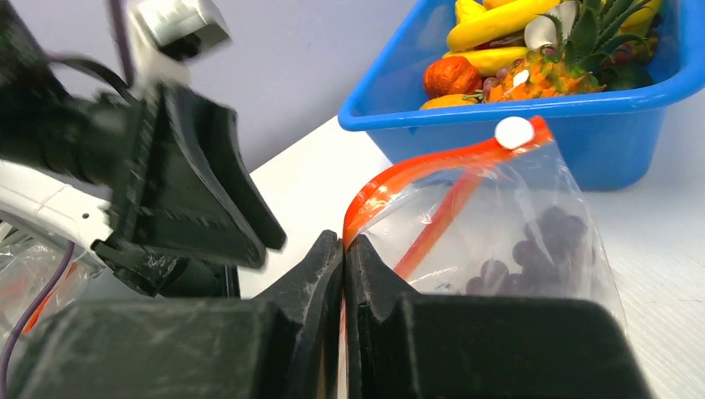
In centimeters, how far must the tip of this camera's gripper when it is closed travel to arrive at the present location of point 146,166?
13.3

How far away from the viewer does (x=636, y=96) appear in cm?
23.0

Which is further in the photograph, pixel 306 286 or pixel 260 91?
pixel 260 91

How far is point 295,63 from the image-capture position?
65.3cm

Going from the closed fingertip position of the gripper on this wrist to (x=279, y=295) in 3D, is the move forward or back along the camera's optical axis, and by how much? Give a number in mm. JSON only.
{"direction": "back", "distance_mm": 66}

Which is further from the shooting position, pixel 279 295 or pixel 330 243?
pixel 330 243

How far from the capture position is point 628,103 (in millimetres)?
232

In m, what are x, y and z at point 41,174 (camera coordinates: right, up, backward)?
(-0.355, 0.027, -0.408)

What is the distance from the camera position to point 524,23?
434mm

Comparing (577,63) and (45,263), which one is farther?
(45,263)

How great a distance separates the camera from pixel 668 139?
0.34m

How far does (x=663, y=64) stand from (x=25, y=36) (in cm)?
47.0

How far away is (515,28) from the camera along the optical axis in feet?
1.44

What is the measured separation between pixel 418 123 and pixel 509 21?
22.9 cm

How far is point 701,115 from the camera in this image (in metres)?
0.34

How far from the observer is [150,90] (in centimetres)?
20.4

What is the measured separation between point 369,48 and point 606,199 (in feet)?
1.60

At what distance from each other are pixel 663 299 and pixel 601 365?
310 millimetres

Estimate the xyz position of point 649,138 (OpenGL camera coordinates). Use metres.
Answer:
(0.230, 0.046, -0.272)

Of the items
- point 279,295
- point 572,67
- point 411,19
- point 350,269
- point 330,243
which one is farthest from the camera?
point 411,19

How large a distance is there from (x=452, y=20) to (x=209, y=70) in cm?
42.0

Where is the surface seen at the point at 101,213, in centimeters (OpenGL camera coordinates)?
(-28.2, -1.7, -40.3)

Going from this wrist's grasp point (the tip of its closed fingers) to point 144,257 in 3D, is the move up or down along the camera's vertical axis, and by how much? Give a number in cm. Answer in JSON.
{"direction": "down", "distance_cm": 4.8}

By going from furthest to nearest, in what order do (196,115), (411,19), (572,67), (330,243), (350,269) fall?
(411,19) > (572,67) > (196,115) > (330,243) > (350,269)

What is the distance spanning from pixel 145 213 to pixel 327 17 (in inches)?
21.07

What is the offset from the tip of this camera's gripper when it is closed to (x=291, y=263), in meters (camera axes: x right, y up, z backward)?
(-0.073, -0.067, -0.316)

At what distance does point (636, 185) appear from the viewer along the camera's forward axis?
0.32 metres
